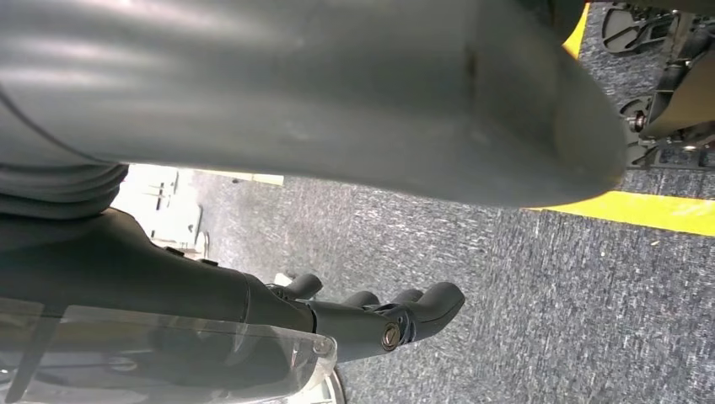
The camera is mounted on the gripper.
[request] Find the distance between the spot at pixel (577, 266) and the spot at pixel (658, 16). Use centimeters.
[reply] Around 41.6 cm.
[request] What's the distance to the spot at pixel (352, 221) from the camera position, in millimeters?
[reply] Its depth is about 1275 mm.
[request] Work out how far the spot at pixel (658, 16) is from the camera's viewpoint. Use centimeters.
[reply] I'd say 56.4 cm.
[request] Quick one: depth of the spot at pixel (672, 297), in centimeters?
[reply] That's 50.7 cm.
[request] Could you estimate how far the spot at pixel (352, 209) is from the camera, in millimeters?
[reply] The spot at pixel (352, 209) sits about 1297 mm away.
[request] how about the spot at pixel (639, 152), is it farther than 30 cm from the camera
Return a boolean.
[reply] True
